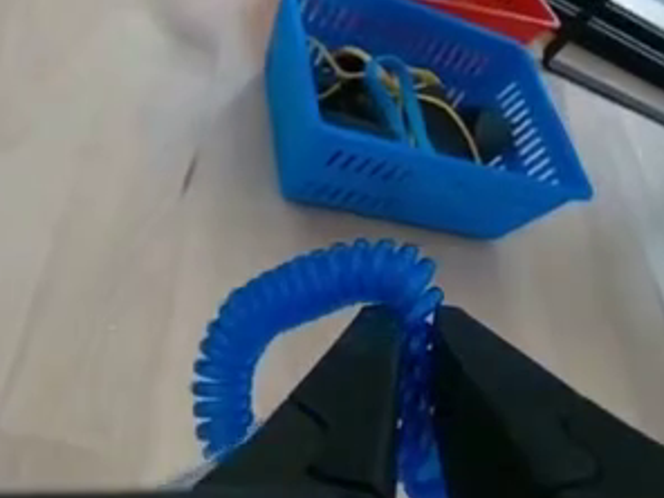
- depth from camera for the blue coil @ 303,288
No need to be exact. Write numbers in words.
- Twelve centimetres
- what depth is point 514,270 at
No need to be exact. Write numbers in words.
- Thirty-eight centimetres
- How far away from the viewer does point 122,456 sit? No need to be exact. Write numbers in words.
- Twenty-three centimetres
- Is it the case that point 510,404 lies farther from the camera than point 191,146? Answer yes or no.
- No
- What's the distance to point 364,48 from the camera position? No need to be exact. Write numbers in words.
- Thirty-eight centimetres
- How far back from the lens is point 348,214? No need to be exact. Write numbers in words.
- Thirty-four centimetres
- Report the depth value at point 153,70. No need to be exact. Write numbers in words.
- Thirty-four centimetres
